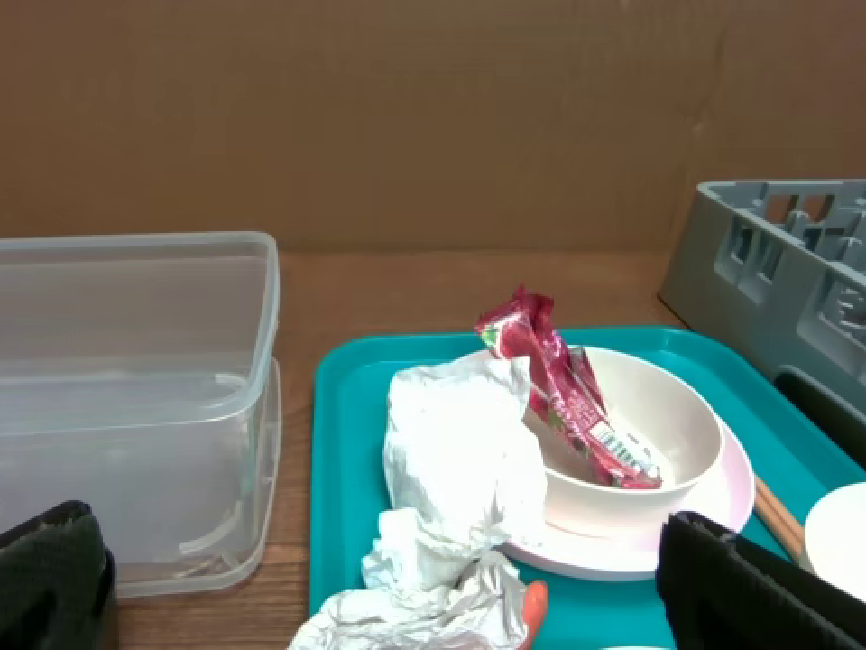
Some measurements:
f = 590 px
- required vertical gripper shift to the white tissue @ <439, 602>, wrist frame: 130 mm down
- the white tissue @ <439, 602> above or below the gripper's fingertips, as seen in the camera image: below
